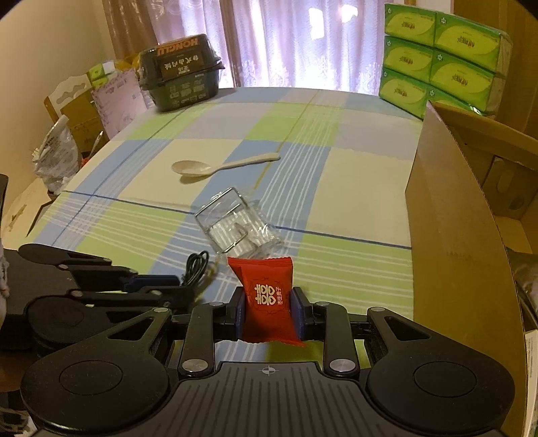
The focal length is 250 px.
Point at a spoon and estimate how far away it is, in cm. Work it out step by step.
Position in the image: (191, 169)
Edges: (172, 170), (263, 162)
Apparent size = sqrt((263 - 172)^2 + (170 - 162)^2) = 91 px
Physical size ≈ 13.2 cm
Depth = focal length * physical size / apparent size = 250 * 13.2 / 91 = 36.3 cm
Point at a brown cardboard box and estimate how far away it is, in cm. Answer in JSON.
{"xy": [471, 198], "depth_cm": 11.0}
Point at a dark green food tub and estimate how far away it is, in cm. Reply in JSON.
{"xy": [180, 70], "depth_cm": 46.8}
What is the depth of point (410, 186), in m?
0.262
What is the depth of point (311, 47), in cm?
111.5
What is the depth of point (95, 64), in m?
1.243
